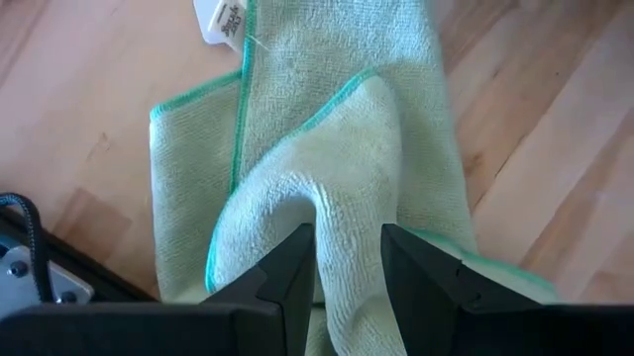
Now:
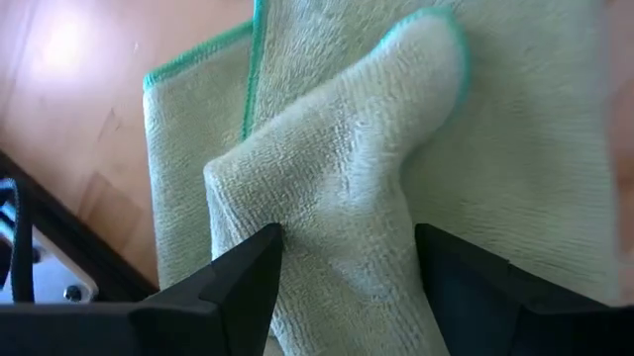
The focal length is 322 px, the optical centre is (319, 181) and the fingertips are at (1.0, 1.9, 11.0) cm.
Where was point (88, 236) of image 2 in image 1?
[67, 249]
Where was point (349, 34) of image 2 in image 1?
[310, 83]
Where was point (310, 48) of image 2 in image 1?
[285, 91]
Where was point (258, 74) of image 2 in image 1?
[246, 107]
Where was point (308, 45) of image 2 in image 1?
[284, 89]
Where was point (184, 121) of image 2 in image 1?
[187, 140]
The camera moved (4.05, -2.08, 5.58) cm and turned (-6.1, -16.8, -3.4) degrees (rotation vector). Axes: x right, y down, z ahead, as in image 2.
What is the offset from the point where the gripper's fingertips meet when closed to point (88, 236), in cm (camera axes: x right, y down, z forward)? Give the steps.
In image 1: (67, 249)
Lens distortion: small
Without the rotation = (67, 249) rotated by (6.1, 16.8, 3.4) degrees = (194, 196)
Parallax in x = 194 - 88 = 106 px
Pixels from centre = 194 - 319 = -125 px
Depth = (focal length * move right - pixels from centre * move ahead) / parallax = (322 * 4.05 - (-125) * 5.58) / 106 = (1304.1 - (-697.5)) / 106 = 2001.6 / 106 = 18.9 cm
Right of the camera ~ -13.7 cm
Down from the camera ~ 3.3 cm
Offset = (right, down, depth) - fingertips = (-13.7, 3.3, 18.9) - (1.0, 1.9, 11.0) = (-14.7, 1.4, 7.9) cm
Between the fingers? no
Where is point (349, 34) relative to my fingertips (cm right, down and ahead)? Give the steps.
In image 1: (310, 83)
Lens distortion: small
Without the rotation = (310, 83) rotated by (6.1, 16.8, 3.4) degrees = (416, 42)
Parallax in x = 416 - 349 = 67 px
Pixels from centre = 416 - 319 = 97 px
Depth = (focal length * move right - pixels from centre * move ahead) / parallax = (322 * 4.05 - 97 * 5.58) / 67 = (1304.1 - 541.26) / 67 = 762.84 / 67 = 11.4 cm
Right of the camera = (x - centre x) * depth / focal length = (349 - 319) * 11.4 / 322 = 1.1 cm
Down from the camera = (y - centre y) * depth / focal length = (34 - 181) * 11.4 / 322 = -5.2 cm
Offset = (right, down, depth) - fingertips = (1.1, -5.2, 11.4) - (1.0, 1.9, 11.0) = (0.1, -7.1, 0.4) cm
Between the fingers? no
